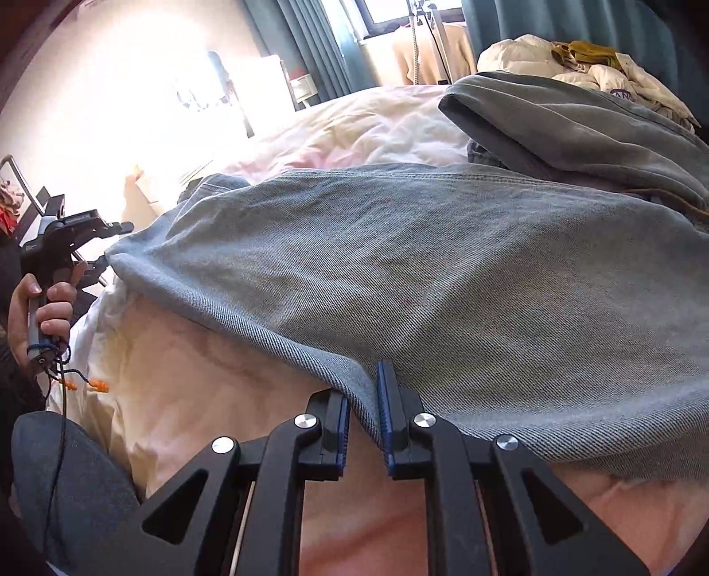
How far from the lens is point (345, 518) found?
0.093 meters

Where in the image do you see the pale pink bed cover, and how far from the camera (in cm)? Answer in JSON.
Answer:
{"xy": [221, 398], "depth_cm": 15.0}

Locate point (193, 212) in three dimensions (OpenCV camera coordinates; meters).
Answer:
(-0.186, -0.095, 0.252)

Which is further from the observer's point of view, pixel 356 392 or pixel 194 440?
pixel 194 440

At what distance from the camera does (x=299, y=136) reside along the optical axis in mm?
396

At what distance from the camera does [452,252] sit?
0.137 metres

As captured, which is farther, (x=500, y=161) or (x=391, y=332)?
(x=500, y=161)

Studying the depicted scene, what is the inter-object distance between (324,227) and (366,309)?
3.20 inches

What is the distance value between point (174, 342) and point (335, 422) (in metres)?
0.186

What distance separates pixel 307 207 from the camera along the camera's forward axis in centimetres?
20.6

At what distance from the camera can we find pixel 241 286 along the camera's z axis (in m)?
0.181

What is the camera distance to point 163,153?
871mm

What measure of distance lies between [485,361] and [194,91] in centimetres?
187.8

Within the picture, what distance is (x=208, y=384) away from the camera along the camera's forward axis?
15.8 centimetres

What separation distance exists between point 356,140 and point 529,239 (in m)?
0.273

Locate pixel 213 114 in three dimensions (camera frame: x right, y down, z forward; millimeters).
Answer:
(-777, -965, 1037)

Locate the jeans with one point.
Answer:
[576,129]

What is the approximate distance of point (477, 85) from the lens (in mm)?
171

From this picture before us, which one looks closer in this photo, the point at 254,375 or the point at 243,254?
the point at 254,375
